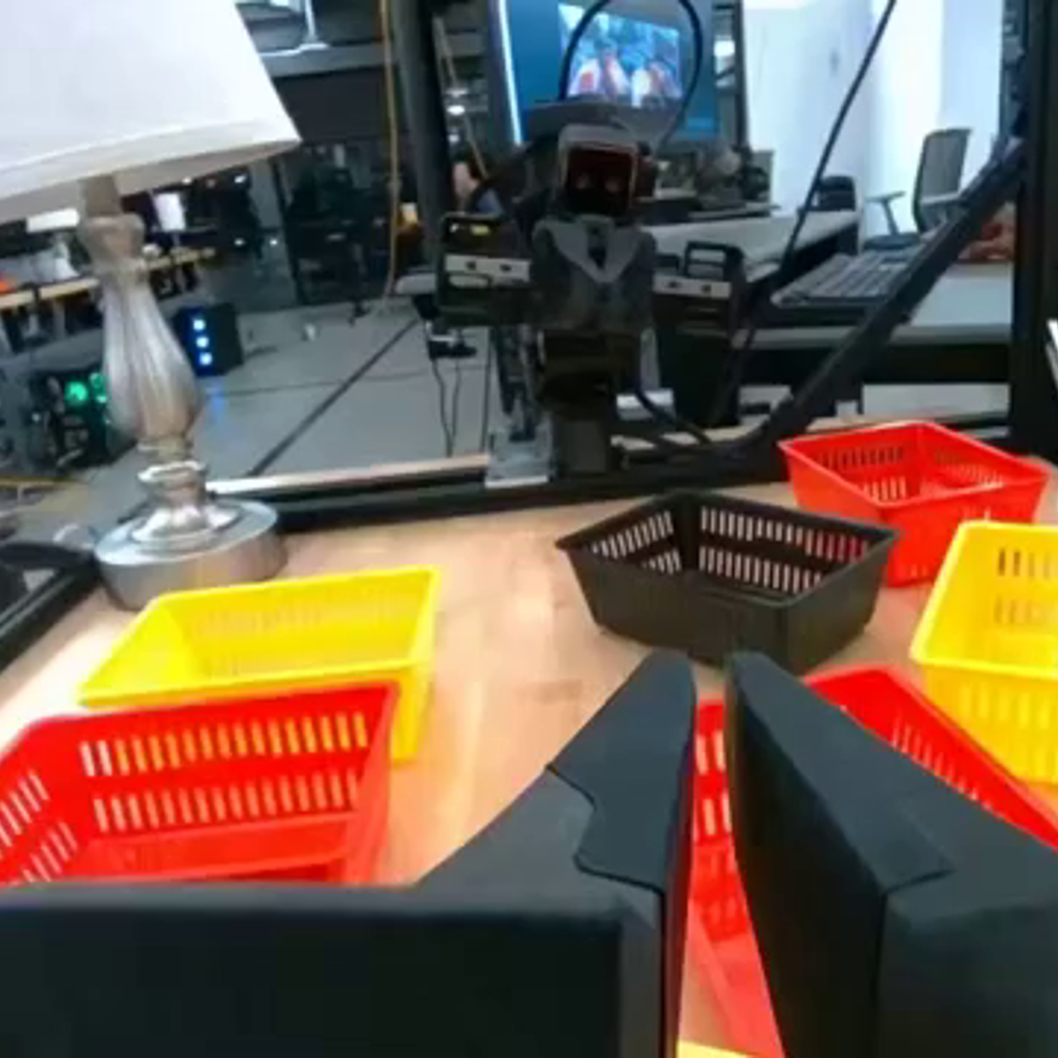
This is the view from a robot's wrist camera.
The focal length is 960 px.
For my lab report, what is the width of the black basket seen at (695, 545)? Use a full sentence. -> Edge to edge, the black basket seen at (695, 545) spans 164 millimeters.
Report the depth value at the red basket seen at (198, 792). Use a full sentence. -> In camera coordinates, the red basket seen at (198, 792) has a depth of 385 millimeters.
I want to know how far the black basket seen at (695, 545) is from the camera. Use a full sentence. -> The image puts the black basket seen at (695, 545) at a depth of 586 millimeters.
